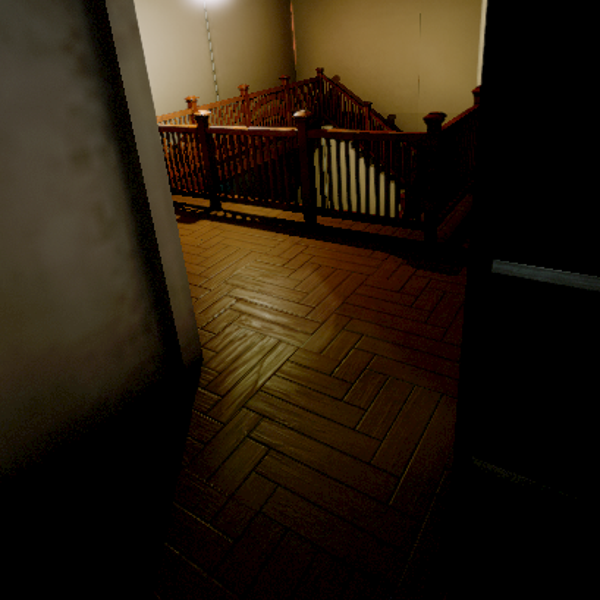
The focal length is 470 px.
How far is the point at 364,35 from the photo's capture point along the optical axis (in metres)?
9.14

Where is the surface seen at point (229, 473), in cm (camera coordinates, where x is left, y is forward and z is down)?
(32, 218, 75)

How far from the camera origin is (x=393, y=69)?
9.19m

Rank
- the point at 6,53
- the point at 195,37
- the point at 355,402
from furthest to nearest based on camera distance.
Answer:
the point at 195,37
the point at 355,402
the point at 6,53

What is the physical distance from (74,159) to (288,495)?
66.3 inches

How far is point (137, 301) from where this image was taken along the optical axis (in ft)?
7.92

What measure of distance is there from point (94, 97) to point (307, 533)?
1988 mm

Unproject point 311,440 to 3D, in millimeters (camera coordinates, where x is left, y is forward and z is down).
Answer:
(-50, 2307, 647)

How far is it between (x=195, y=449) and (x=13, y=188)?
1.41m

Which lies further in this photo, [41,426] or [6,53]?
[41,426]

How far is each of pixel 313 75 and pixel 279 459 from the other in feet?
32.3

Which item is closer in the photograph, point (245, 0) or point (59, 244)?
point (59, 244)

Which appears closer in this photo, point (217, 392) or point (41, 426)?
point (41, 426)

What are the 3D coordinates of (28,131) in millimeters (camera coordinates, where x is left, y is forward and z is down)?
(1067, 1726, -661)

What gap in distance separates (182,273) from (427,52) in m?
8.32

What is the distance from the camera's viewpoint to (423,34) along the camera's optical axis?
8582 millimetres

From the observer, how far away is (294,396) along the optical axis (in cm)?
256

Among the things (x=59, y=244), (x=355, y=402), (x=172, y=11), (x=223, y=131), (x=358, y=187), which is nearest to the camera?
(x=59, y=244)

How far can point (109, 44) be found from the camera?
1869 millimetres

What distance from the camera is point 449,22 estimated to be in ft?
27.1

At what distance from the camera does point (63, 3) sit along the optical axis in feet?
5.58

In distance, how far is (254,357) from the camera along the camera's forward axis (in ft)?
9.42

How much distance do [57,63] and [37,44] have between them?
99mm
